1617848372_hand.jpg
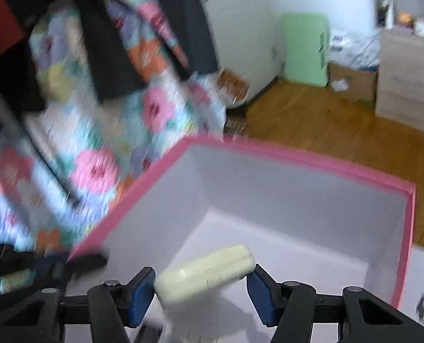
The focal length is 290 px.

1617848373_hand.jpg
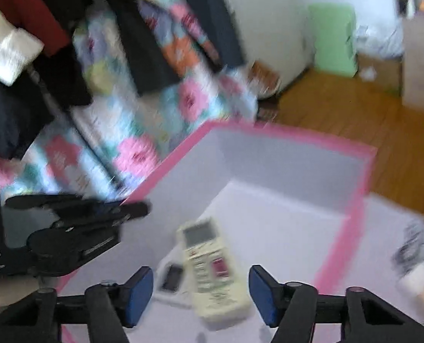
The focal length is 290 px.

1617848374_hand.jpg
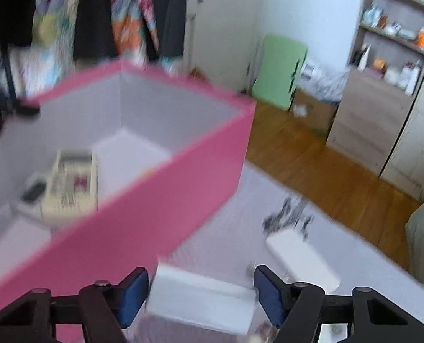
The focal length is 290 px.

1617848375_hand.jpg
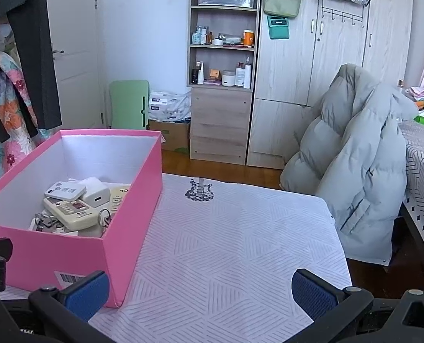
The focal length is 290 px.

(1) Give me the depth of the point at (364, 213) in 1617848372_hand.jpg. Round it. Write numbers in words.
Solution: eight inches
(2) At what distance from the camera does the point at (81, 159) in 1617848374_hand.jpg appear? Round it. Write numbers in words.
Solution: twelve inches
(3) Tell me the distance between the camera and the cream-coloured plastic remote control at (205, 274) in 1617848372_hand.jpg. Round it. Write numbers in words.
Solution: five inches
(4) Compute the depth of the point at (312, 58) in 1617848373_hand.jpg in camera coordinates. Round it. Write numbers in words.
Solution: eighty-seven inches
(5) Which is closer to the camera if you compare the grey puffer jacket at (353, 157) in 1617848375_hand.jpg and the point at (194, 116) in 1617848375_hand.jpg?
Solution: the grey puffer jacket at (353, 157) in 1617848375_hand.jpg
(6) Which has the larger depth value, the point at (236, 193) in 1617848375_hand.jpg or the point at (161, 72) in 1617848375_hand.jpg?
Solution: the point at (161, 72) in 1617848375_hand.jpg
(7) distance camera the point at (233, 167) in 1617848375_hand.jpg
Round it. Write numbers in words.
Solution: eighty-seven inches
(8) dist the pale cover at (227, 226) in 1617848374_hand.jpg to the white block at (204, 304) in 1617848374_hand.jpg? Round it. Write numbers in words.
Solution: seven inches
